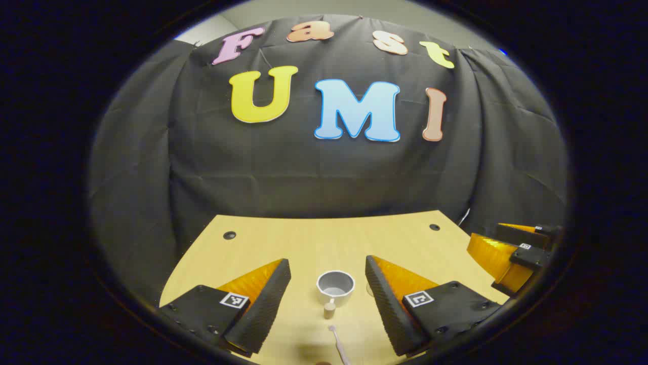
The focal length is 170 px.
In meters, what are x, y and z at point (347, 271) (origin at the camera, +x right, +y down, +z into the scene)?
(0.070, 0.305, 0.444)

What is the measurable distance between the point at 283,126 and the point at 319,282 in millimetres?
638

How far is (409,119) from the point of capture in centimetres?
59.9

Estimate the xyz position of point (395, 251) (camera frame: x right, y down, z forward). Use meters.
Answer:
(0.261, 0.273, 0.511)

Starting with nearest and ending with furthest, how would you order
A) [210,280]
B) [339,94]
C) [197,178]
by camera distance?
[210,280] < [339,94] < [197,178]

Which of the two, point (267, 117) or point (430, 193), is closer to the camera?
point (267, 117)

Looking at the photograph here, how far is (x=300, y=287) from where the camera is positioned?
0.383 meters

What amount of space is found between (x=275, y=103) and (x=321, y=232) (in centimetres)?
64.0

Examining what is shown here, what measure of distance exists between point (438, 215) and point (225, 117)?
1215 millimetres

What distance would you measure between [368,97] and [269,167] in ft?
1.805

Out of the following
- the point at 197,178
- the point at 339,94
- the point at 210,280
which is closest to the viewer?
the point at 210,280

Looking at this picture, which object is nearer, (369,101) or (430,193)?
(369,101)

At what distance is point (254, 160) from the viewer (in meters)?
0.667

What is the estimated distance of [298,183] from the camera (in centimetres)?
71.5

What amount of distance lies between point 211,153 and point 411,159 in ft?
3.132

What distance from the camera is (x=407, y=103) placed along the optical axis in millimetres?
568

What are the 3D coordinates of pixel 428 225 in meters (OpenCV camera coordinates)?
(0.498, 0.213, 0.642)

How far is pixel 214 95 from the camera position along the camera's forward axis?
522mm

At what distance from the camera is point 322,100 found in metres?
0.579

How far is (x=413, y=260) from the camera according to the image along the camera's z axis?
455mm

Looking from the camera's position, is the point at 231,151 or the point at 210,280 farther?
the point at 231,151

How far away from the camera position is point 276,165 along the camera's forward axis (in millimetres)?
680

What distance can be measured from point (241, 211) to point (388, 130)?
833 mm
